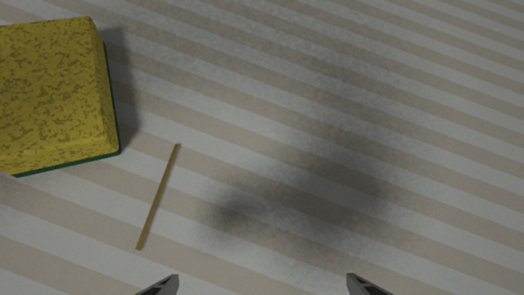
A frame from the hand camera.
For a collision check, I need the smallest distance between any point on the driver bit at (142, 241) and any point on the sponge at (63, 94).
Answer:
33 millimeters.
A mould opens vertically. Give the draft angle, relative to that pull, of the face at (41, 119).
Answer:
90 degrees.
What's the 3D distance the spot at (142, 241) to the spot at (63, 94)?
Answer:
105 millimeters.
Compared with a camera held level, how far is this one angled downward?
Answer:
65 degrees.
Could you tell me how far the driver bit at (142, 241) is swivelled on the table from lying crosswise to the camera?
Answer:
78 degrees.
